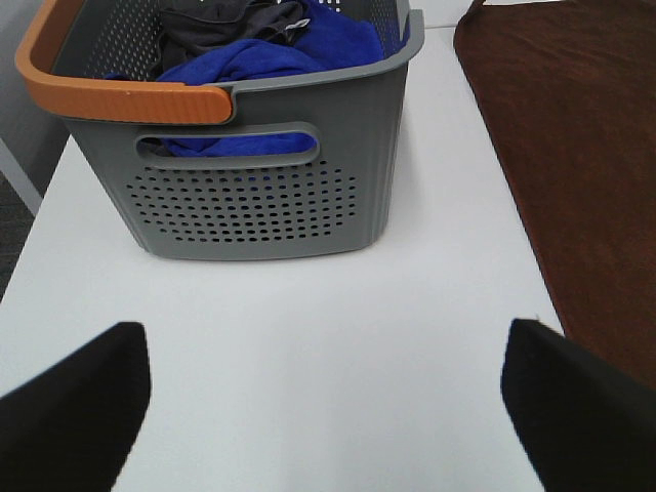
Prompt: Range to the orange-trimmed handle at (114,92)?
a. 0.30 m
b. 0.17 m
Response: a.

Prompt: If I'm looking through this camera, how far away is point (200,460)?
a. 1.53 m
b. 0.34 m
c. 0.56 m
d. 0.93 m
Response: b.

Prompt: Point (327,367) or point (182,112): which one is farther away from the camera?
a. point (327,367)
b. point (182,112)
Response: a.

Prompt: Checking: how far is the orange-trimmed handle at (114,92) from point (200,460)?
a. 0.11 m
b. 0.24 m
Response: b.

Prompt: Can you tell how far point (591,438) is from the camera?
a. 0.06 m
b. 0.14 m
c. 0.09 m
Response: c.

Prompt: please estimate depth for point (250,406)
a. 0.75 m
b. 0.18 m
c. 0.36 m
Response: c.

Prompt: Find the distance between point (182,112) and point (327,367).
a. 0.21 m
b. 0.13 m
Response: a.

